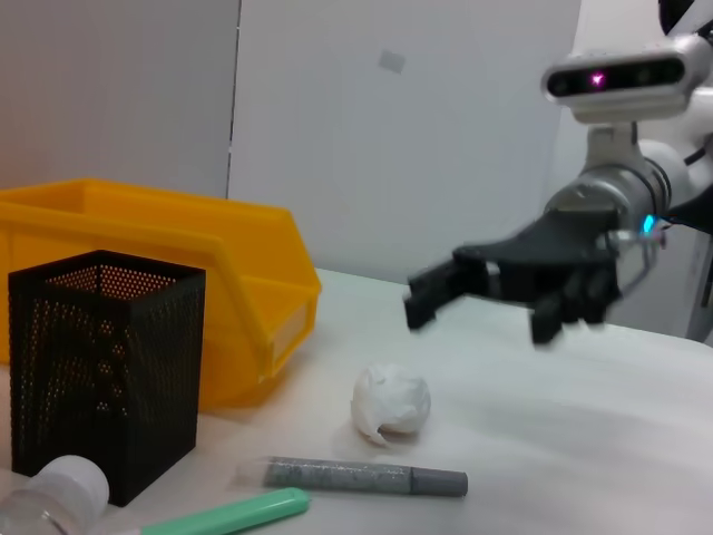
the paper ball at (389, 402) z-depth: 42.6 cm
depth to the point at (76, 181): 56.1 cm
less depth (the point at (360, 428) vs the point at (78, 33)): the point at (360, 428)
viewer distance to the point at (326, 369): 54.9 cm
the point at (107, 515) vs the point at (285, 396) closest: the point at (107, 515)
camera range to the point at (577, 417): 51.7 cm
